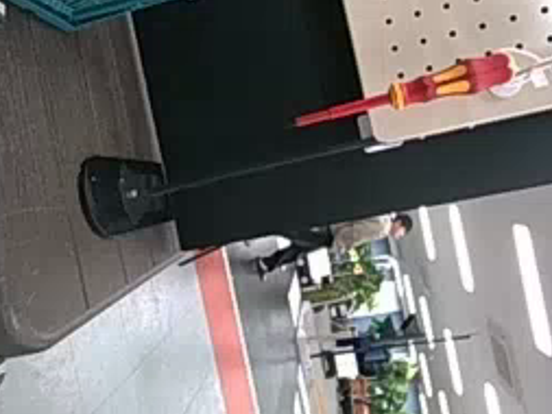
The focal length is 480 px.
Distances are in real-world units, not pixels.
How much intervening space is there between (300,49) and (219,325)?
2687 millimetres

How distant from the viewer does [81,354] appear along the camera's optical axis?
5.037 feet

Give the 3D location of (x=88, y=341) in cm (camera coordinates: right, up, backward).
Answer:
(-64.5, -46.0, -158.6)

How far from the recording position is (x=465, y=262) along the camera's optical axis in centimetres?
363.1

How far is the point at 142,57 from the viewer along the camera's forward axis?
0.615 m

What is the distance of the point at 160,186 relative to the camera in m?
0.581

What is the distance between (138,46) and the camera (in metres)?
0.616

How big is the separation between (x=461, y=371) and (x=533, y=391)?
47.7 centimetres

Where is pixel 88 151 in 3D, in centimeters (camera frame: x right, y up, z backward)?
(-18.1, 5.4, -44.0)

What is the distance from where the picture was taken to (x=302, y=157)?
514mm

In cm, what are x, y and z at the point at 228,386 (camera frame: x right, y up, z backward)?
(-31.5, -114.7, -305.7)

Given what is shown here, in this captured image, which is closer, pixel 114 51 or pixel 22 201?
pixel 22 201

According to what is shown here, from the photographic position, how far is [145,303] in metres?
2.073

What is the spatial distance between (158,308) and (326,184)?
1.791 meters

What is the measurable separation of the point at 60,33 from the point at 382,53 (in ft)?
1.072

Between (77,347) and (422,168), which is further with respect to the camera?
(77,347)

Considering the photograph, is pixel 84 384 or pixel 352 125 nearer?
pixel 352 125

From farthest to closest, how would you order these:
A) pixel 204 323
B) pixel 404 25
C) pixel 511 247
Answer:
pixel 511 247 > pixel 204 323 > pixel 404 25

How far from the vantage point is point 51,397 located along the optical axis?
4.423 feet

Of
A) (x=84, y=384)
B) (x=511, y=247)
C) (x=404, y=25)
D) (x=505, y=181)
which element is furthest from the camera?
(x=511, y=247)

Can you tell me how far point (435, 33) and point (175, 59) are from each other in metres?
0.316

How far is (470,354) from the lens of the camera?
373.8cm

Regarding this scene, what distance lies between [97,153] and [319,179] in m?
0.271
